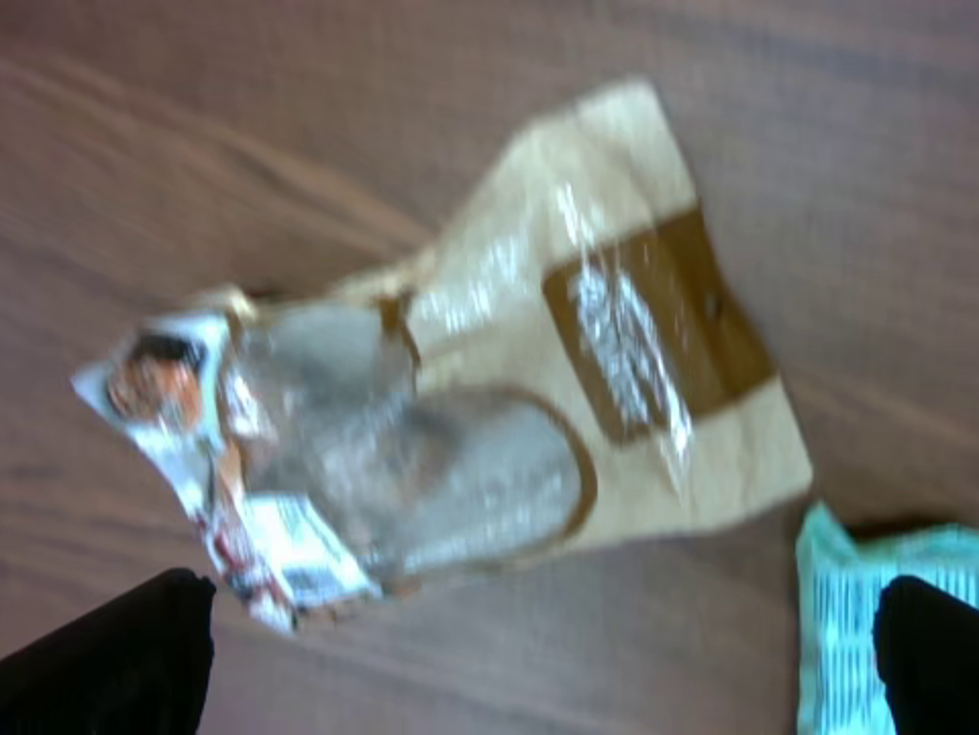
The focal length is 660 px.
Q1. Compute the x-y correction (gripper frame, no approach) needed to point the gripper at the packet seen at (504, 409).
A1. left: 2.0 centimeters, down: 3.9 centimeters

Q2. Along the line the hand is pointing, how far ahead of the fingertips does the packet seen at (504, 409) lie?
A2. 13.2 centimeters

